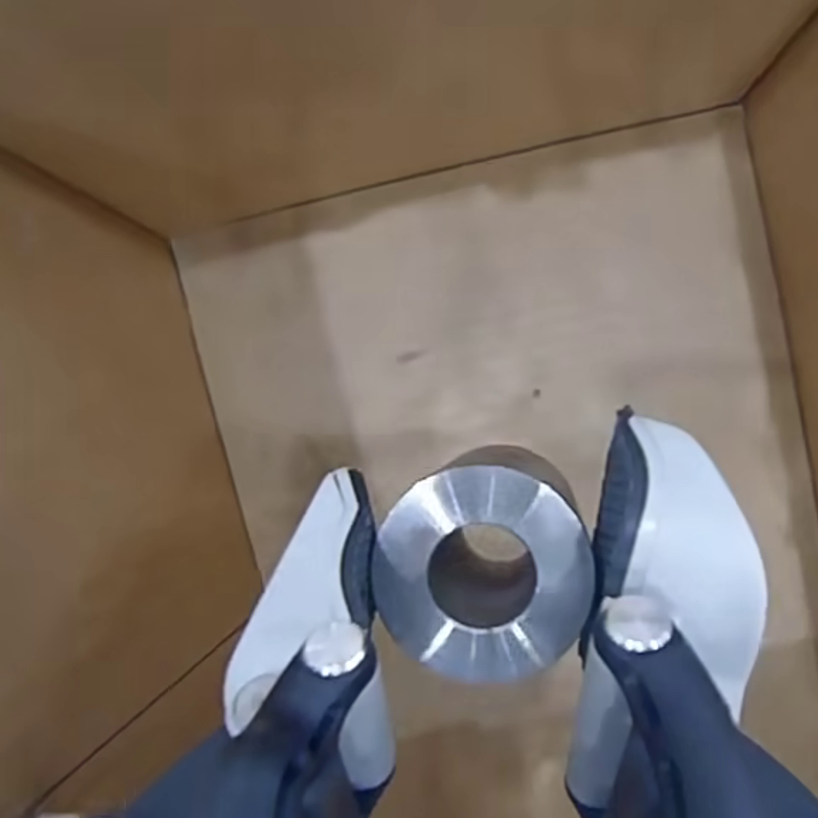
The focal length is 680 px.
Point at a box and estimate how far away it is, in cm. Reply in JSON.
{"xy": [145, 183], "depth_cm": 19.6}
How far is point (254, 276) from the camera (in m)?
0.246
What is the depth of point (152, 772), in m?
0.164
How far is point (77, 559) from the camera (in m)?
0.154
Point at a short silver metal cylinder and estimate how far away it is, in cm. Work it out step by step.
Location: (515, 619)
Opposite edges: (380, 618), (584, 525)
Size in the image = √((584 - 380)² + (618 - 525)²) = 224 px
True size ≈ 3.6 cm
Distance = focal length · true size / size in the image = 680 · 3.6 / 224 = 10.9 cm
